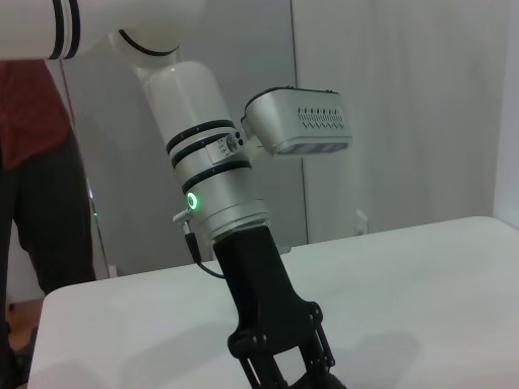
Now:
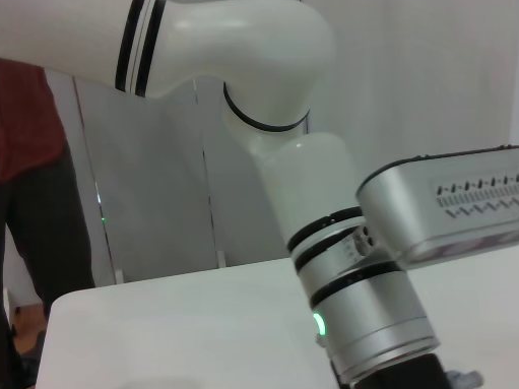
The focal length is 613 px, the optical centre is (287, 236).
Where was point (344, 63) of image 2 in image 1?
[335, 54]
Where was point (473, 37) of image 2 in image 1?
[463, 25]
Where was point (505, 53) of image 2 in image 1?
[494, 41]
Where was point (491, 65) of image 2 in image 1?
[480, 54]
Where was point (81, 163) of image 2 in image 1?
hidden
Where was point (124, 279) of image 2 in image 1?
[117, 274]
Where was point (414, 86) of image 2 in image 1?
[405, 76]
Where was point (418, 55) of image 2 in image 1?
[408, 45]
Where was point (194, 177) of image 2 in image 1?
hidden
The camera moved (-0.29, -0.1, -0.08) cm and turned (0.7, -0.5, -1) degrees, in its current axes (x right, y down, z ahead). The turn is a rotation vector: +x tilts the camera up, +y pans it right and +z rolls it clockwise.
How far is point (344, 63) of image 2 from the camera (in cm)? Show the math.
In image 1: (335, 54)
Lens distortion: small
Corrected for the turn = (335, 54) rotated by (-0.7, 0.5, 1) degrees = (343, 63)
Disparity in x = 343 - 344 = -1 px, too small to triangulate
Depth: about 163.3 cm
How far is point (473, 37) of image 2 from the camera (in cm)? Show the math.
In image 1: (463, 25)
Lens distortion: small
Corrected for the turn = (463, 25) rotated by (-0.7, 0.5, 1) degrees = (472, 36)
Disparity in x = 472 - 473 = -1 px, too small to triangulate
Depth: about 109.7 cm
